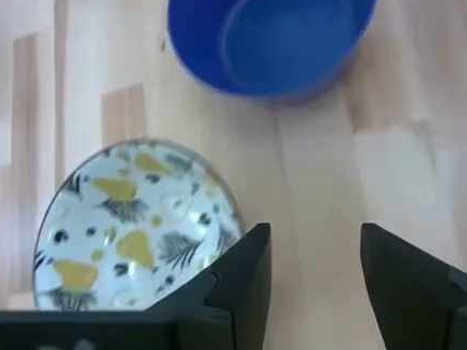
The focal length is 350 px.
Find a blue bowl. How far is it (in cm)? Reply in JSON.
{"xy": [267, 32], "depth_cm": 22.8}
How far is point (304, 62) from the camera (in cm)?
21.8
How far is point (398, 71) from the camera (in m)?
0.20
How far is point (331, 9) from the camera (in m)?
0.22
